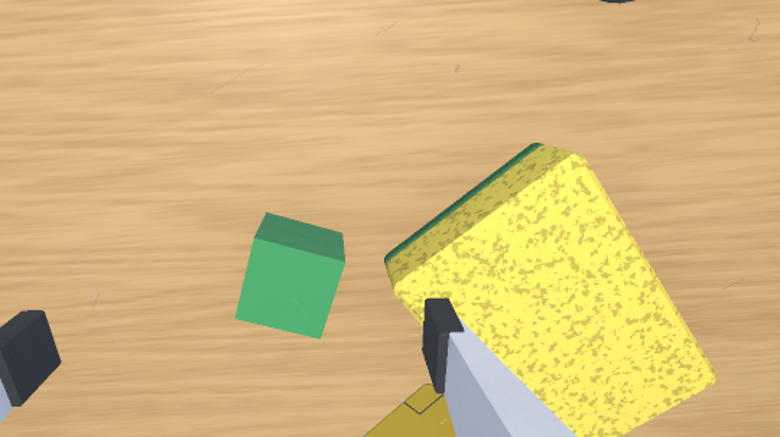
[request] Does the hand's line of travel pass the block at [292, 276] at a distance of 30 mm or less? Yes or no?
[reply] yes
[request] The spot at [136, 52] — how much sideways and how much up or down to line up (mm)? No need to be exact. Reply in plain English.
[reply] The in-plane displacement between the gripper axis and the spot at [136, 52] amounts to 39 mm to the left and 75 mm up.
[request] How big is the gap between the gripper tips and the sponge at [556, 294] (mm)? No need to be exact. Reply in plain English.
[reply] From the fingertips, the distance to the sponge at [556, 294] comes to 107 mm.
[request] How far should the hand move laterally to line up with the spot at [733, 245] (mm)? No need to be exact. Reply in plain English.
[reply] The left/right gap between the gripper fingers and the spot at [733, 245] measures 190 mm to the right.
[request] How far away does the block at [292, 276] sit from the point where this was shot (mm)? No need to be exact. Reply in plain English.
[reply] The distance between the lens and the block at [292, 276] is 146 mm.
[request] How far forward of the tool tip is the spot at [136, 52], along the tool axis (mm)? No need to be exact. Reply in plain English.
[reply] The axial distance from the jaws to the spot at [136, 52] is 56 mm.
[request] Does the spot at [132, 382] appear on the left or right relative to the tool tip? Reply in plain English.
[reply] To bring the tool in line with the spot at [132, 382], nudge it left.
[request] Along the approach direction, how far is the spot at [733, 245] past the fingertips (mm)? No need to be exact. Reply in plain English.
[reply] The approach depth from the fingertips to the spot at [733, 245] is about 57 mm.
